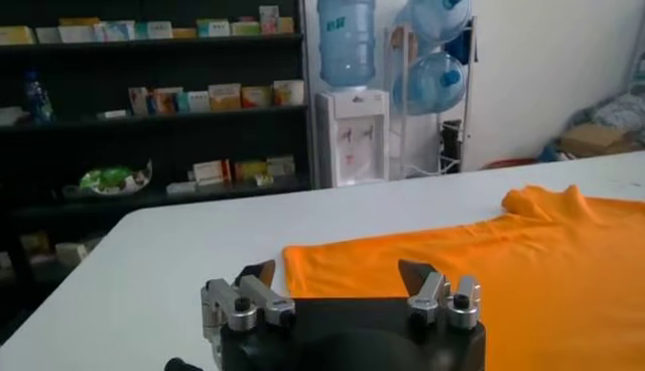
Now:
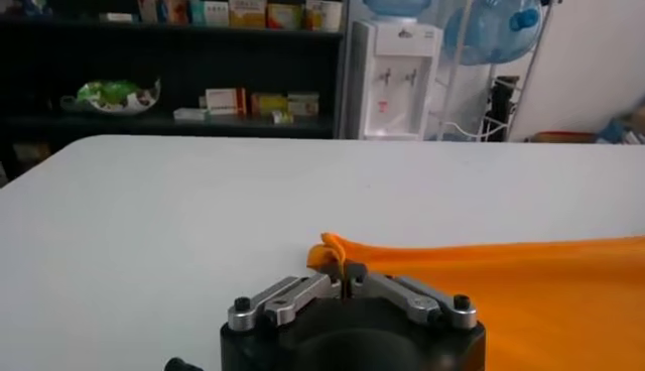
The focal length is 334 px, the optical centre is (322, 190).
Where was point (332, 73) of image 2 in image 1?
[302, 136]
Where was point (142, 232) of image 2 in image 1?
[194, 260]
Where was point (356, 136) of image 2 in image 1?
[330, 186]
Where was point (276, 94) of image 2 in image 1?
[256, 160]
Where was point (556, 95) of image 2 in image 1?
[496, 130]
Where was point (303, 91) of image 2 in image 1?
[280, 154]
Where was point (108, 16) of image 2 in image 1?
[105, 115]
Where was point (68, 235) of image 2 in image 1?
[148, 267]
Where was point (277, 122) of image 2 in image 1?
[260, 184]
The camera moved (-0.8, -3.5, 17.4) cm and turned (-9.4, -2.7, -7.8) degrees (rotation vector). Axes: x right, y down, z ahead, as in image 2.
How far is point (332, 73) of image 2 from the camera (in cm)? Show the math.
Same point in image 1: (302, 136)
Lens distortion: small
Without the rotation = (302, 136) rotated by (9.4, 2.7, 7.8) degrees = (329, 77)
Parallax in y = 77 - 73 = 4 px, too small to triangulate
Depth ≈ 158.4 cm
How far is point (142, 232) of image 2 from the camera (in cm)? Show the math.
Same point in image 1: (194, 260)
Lens distortion: small
Without the rotation = (194, 260) rotated by (9.4, 2.7, 7.8) degrees = (209, 187)
Parallax in x = 209 - 142 = 67 px
Pixels from centre = 209 - 322 = -113 px
Depth = (focal length × move right - pixels from centre × move ahead) / parallax = (334 × (-0.8) - (-113) × 17.4) / 67 = (-267.2 - (-1966.2)) / 67 = 1699 / 67 = 25.4 cm
